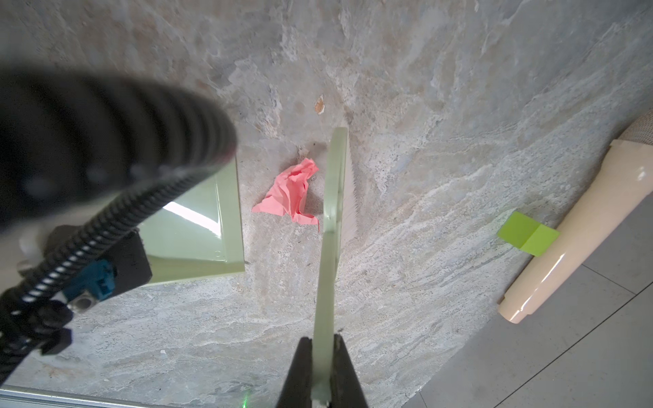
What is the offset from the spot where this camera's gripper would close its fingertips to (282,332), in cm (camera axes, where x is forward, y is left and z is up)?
(18.5, 3.8, -7.6)

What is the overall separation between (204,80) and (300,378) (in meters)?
0.181

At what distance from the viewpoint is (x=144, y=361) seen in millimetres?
271

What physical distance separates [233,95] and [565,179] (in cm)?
32.9

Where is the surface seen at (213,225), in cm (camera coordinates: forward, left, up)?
(21.0, 9.3, -0.4)

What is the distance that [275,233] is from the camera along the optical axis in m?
0.221

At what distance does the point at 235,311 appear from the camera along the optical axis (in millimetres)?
256

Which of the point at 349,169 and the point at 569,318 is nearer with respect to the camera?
the point at 349,169

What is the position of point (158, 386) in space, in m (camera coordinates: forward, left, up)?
(0.294, 0.201, -0.199)

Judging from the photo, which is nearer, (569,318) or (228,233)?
(228,233)

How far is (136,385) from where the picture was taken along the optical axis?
287 mm

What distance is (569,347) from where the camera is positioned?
0.980ft

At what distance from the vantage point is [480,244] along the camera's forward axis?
26.1 cm

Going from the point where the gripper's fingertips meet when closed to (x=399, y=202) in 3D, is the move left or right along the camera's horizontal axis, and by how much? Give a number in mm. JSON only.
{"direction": "right", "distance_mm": 84}

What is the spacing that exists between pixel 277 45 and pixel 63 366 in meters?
0.385

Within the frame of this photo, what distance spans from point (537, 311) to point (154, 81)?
1.705 ft

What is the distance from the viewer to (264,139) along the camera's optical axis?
0.604 feet

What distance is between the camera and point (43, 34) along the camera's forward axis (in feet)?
0.466

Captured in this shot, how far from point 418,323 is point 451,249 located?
4.29 inches

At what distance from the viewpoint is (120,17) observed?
14.3 centimetres

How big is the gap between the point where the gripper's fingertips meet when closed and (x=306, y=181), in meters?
0.133

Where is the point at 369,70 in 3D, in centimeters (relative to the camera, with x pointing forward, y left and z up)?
(17.3, -4.1, 10.6)

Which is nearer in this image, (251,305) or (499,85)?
(499,85)

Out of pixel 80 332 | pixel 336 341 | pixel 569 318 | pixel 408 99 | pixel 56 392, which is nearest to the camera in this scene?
pixel 336 341

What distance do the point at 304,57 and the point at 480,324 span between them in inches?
14.97

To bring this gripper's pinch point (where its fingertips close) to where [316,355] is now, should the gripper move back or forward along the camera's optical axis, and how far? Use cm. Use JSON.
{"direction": "back", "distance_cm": 1.7}

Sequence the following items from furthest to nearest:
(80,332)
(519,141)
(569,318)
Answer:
(569,318)
(80,332)
(519,141)
